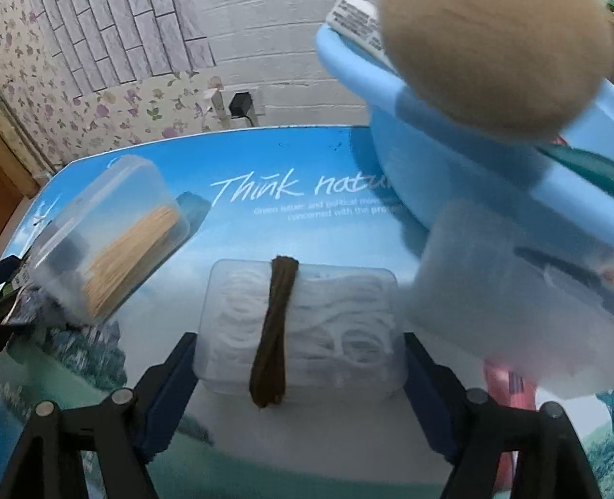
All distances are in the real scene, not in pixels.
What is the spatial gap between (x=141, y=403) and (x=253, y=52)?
2.473 feet

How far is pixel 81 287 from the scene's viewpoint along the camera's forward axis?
0.127 metres

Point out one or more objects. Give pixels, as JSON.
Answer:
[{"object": "clear packet", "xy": [331, 325]}, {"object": "tan plush toy", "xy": [496, 36]}, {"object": "blue basin", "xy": [471, 171]}]

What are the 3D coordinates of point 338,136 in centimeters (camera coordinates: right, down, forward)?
(2.5, -8.9, 22.2)

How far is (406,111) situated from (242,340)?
0.298 feet

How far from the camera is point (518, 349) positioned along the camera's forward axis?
0.092 metres

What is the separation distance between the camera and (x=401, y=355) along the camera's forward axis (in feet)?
0.329

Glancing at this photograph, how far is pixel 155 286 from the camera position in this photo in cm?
15.9

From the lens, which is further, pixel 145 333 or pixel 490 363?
pixel 145 333

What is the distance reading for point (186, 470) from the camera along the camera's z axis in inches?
3.88

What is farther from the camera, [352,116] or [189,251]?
[352,116]

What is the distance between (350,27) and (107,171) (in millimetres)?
147

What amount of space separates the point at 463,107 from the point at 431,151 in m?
0.059

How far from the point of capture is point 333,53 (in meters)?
0.095

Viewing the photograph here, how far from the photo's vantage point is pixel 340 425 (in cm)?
10.9

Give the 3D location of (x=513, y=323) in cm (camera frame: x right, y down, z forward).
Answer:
(7.1, 2.5, 8.1)

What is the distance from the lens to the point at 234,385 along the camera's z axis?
9.3 cm

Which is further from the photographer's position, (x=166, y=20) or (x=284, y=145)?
(x=166, y=20)
